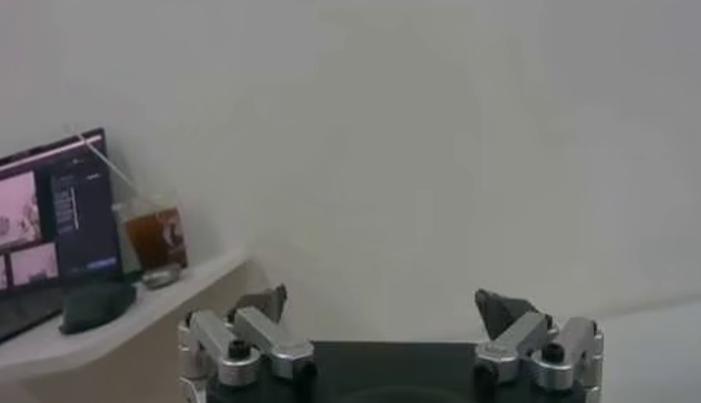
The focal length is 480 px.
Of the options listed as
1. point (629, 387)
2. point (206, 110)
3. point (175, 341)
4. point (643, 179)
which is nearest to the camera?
point (629, 387)

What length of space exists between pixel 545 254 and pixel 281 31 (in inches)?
19.98

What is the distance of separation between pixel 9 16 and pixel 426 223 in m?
0.825

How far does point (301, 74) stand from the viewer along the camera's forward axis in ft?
2.367

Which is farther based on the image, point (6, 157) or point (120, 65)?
point (6, 157)

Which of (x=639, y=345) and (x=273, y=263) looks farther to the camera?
(x=273, y=263)

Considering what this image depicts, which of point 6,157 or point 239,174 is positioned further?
point 6,157

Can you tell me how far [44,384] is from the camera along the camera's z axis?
0.973 metres

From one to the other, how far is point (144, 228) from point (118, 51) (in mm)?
318

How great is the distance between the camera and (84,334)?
20.42 inches

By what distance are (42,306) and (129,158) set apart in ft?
0.873

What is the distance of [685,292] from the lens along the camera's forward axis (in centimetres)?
61.7

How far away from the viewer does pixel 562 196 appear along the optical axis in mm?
645

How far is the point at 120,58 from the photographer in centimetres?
80.4

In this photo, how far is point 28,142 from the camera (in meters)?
0.887

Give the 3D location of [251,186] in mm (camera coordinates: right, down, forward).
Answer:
(-159, -25, 773)

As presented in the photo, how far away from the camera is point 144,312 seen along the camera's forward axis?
0.557 m

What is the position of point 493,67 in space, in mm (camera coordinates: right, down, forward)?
(198, -185, 645)

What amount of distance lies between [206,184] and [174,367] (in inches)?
13.45

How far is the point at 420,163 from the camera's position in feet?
2.269

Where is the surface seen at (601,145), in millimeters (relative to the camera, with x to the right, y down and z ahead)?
(337, -75, 623)

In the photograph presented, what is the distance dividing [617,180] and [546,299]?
0.190 m

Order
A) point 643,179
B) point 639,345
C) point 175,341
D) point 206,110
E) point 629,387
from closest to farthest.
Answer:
point 629,387 → point 639,345 → point 643,179 → point 206,110 → point 175,341
